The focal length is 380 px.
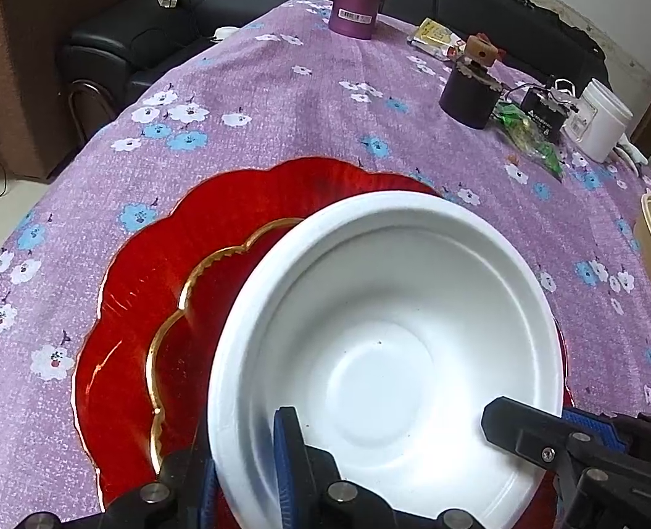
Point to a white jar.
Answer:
(601, 119)

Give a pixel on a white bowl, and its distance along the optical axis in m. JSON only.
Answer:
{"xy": [388, 347], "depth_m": 0.149}

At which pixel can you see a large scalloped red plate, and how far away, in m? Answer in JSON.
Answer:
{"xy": [141, 286], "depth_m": 0.126}

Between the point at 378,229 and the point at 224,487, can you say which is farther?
the point at 378,229

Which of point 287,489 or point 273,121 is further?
point 273,121

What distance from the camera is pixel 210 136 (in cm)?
23.8

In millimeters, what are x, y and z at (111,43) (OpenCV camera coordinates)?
(-587, -704, 880)

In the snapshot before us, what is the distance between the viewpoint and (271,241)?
16.5 cm

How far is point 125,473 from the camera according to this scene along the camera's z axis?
8.9 centimetres

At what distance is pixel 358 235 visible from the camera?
4.71 inches

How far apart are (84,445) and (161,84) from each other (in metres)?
0.28

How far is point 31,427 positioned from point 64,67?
4.280ft

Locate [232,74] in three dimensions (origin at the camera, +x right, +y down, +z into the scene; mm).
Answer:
(-70, -166, 293)

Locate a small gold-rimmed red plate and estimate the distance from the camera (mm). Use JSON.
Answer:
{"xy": [190, 335], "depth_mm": 134}

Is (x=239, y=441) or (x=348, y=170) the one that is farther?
(x=348, y=170)

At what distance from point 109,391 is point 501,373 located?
146 millimetres

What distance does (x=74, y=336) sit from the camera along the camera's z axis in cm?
14.0

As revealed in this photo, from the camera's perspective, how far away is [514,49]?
1.18 metres

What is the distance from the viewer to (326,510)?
2.72 inches

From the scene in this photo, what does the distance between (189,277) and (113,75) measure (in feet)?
3.80

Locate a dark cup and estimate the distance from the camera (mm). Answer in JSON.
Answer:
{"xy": [468, 94], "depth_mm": 346}

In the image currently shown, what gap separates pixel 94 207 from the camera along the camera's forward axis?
0.18m
